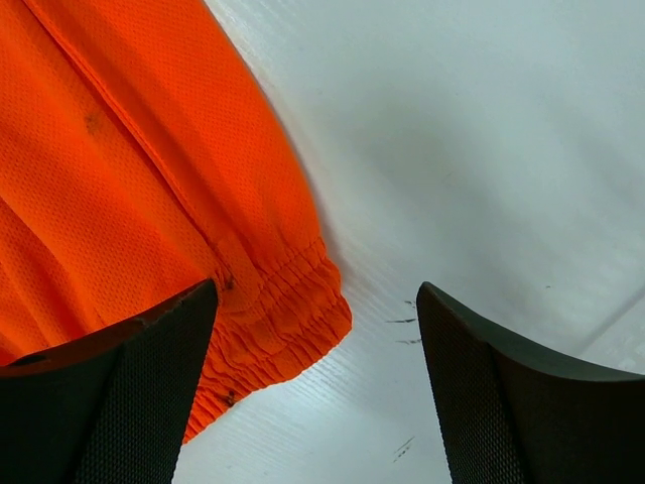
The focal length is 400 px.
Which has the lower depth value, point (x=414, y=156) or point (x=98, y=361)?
point (x=98, y=361)
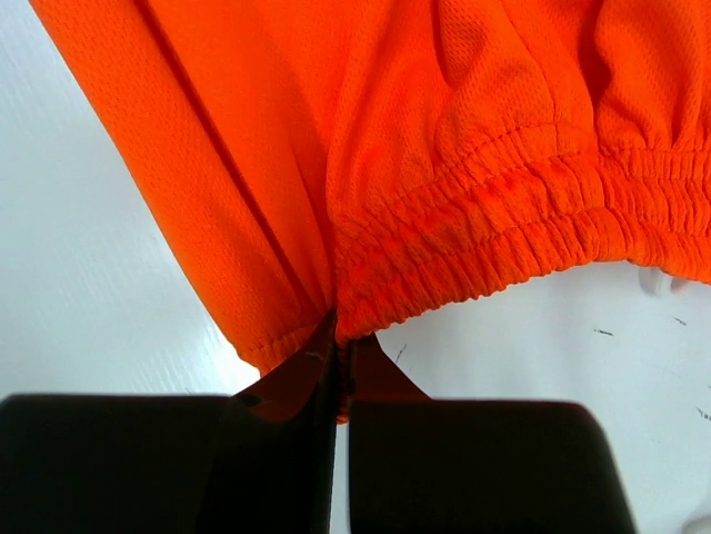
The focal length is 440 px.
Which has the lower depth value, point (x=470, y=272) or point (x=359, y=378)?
point (x=359, y=378)
